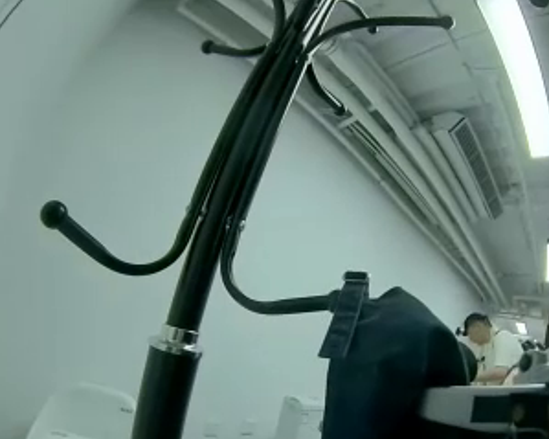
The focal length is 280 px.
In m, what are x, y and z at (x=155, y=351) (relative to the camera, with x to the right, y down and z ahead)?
(-0.111, 0.112, 0.222)

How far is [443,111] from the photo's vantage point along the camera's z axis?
78.09 inches

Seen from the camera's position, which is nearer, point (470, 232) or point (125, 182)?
point (125, 182)

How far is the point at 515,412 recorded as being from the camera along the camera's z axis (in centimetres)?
11.4

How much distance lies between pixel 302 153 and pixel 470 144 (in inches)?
51.03

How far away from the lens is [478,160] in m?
1.980

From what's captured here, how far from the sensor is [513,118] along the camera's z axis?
1510 millimetres

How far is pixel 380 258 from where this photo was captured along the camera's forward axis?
2.344 m

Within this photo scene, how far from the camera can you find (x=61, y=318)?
1050 mm

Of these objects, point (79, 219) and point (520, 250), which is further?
point (520, 250)

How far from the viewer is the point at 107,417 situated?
777 mm

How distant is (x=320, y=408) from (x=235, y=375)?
21.14 inches

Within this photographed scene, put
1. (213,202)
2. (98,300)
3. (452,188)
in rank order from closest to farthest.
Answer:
1. (213,202)
2. (98,300)
3. (452,188)

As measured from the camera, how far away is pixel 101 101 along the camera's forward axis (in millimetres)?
1331

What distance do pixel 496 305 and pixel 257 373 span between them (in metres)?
4.713

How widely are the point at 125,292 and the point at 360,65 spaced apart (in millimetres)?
1885

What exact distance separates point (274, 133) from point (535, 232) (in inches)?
138.03

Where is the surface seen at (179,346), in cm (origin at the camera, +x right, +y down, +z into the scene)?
(-8.9, 10.9, 22.7)

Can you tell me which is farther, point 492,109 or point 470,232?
point 470,232

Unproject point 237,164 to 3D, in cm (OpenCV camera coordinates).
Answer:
(-3.7, -5.6, 28.9)

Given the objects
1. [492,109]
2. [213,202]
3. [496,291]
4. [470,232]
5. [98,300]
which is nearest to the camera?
[213,202]

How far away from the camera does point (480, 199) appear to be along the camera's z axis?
224.7 centimetres

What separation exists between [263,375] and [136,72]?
188.2 cm
